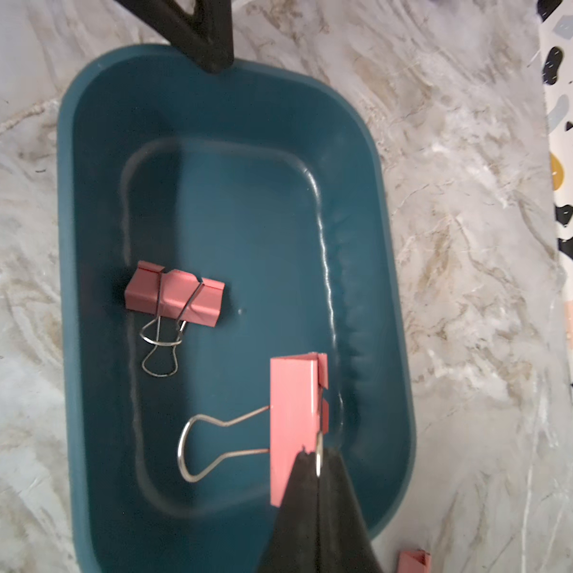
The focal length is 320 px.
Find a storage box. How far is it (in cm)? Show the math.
Position in the image: (91, 223)
Endpoints: (62, 313), (398, 300)
Apparent span = √((398 − 62)² + (313 − 300)²) = 336 px
Physical span ≈ 16.4 cm
Distance from the camera = focal length × physical span ÷ apparent span = 320 × 16.4 ÷ 336 = 15.6 cm
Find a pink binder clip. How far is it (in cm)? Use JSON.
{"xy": [294, 421], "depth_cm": 11.0}
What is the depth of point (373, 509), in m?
0.178
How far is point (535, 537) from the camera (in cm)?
30.9
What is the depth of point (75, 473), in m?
0.121
